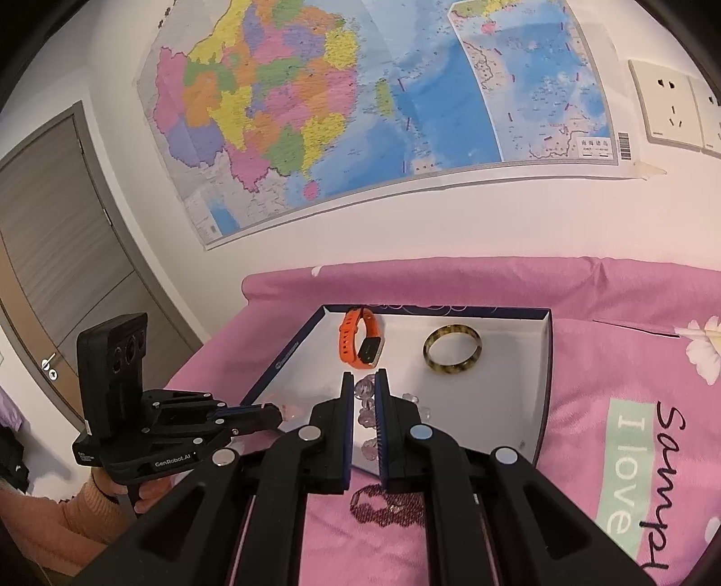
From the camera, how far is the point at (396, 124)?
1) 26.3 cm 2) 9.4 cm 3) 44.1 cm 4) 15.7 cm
1) 26.3 cm
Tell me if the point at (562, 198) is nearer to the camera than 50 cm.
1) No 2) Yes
2) Yes
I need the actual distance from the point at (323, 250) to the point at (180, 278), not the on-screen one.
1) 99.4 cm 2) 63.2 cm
1) 99.4 cm
